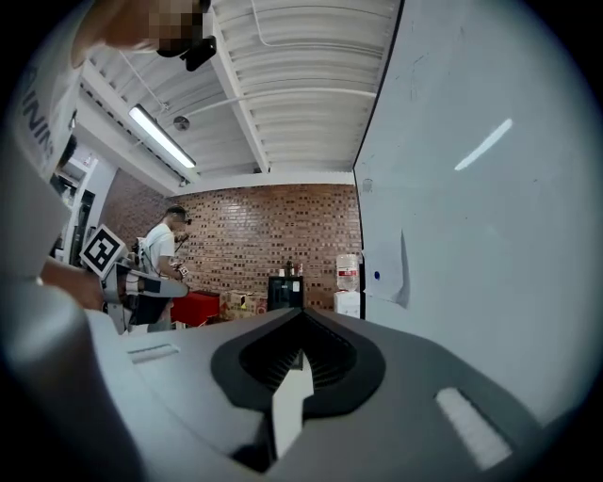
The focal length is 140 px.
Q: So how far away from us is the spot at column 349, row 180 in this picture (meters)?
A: It's about 2.06 metres away.
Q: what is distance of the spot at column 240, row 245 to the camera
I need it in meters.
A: 1.92 metres, roughly.
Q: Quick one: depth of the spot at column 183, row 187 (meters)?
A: The depth is 2.22 metres.
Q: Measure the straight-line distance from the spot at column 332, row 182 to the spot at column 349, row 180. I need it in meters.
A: Roughly 0.27 metres.
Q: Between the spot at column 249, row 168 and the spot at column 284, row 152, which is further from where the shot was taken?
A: The spot at column 249, row 168 sits farther back.
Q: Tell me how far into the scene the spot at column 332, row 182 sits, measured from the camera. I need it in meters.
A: The camera is 2.06 metres from the spot at column 332, row 182.
